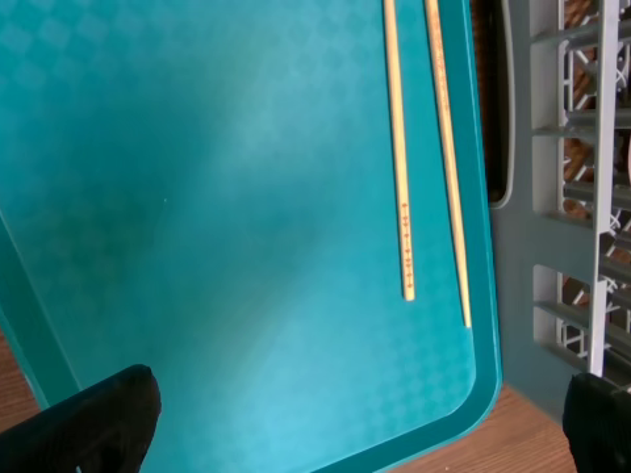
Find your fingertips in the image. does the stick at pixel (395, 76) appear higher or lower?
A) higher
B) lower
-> A)
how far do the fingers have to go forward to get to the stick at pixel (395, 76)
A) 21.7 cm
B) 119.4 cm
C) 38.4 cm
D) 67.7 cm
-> A)
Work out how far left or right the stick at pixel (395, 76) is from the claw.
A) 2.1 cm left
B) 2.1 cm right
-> B)
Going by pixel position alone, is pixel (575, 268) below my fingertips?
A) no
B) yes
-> A)
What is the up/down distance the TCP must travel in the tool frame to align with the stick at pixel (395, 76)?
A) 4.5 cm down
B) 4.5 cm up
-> B)
